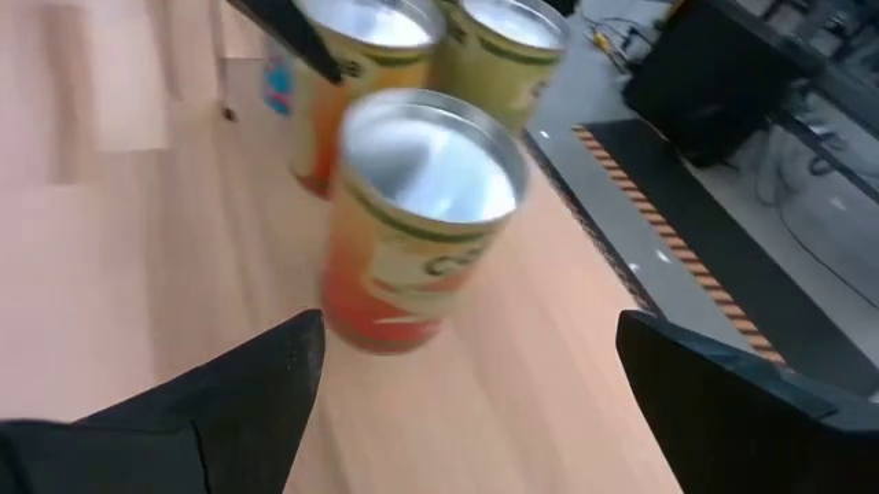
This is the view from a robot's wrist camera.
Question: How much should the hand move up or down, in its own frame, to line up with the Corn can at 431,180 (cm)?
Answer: up 2.3 centimetres

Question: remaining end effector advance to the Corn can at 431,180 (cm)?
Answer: approximately 6.2 centimetres

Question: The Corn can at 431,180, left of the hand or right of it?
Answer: left

